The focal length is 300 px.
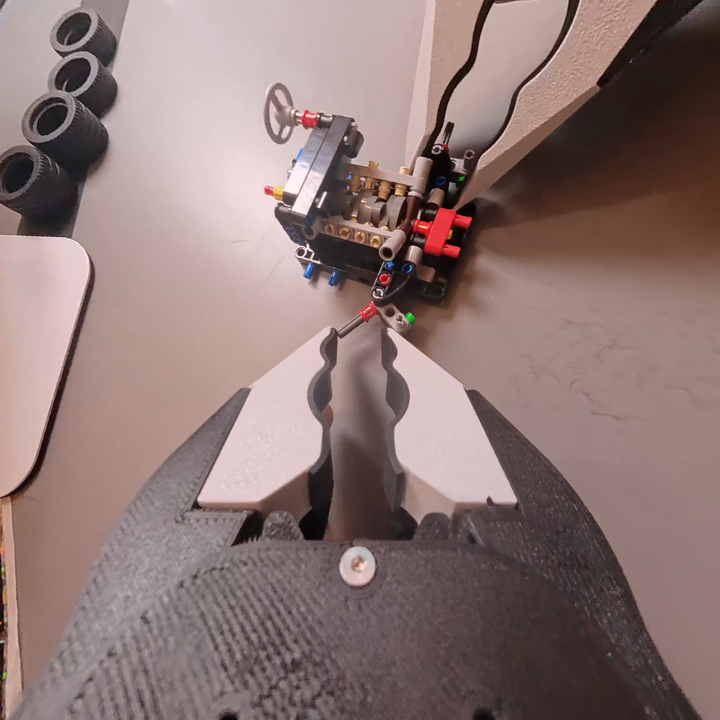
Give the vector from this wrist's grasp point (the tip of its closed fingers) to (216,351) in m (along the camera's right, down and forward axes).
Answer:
(-0.085, 0.009, 0.026)

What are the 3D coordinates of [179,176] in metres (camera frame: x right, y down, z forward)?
(-0.123, -0.125, 0.205)

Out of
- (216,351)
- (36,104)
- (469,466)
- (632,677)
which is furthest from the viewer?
(36,104)

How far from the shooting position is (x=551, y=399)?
0.147m

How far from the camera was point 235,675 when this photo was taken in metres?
0.039

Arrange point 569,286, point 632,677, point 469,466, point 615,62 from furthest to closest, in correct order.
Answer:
1. point 569,286
2. point 615,62
3. point 469,466
4. point 632,677

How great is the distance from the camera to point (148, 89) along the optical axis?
8.81 inches

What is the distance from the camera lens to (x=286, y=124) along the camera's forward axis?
0.483 ft

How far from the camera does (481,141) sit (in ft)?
0.581

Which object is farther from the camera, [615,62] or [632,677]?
[615,62]

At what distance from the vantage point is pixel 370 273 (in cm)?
15.7

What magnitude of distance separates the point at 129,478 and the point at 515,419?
21.2cm

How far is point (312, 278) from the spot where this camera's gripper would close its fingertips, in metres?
0.050

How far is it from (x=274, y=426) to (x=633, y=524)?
162 millimetres

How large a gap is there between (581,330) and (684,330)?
0.145ft

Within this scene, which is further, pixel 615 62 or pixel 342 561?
pixel 615 62

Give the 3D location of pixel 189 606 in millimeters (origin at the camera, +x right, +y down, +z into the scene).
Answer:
(-26, 37, 45)

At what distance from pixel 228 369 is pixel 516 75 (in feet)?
0.805

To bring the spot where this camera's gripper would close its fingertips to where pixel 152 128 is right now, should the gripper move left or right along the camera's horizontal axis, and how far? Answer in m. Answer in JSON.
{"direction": "left", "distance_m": 0.149}

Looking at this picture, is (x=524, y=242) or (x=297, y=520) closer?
(x=297, y=520)

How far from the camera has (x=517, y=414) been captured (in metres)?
0.148

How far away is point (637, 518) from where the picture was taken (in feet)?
0.438

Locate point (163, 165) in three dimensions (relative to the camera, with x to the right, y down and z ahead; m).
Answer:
(-0.136, -0.135, 0.209)

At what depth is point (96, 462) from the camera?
0.177 metres

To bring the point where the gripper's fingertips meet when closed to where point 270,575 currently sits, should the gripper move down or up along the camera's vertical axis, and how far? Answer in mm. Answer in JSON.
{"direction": "down", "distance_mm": 49}

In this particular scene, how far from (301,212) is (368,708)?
0.142m

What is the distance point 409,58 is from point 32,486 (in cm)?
35.3
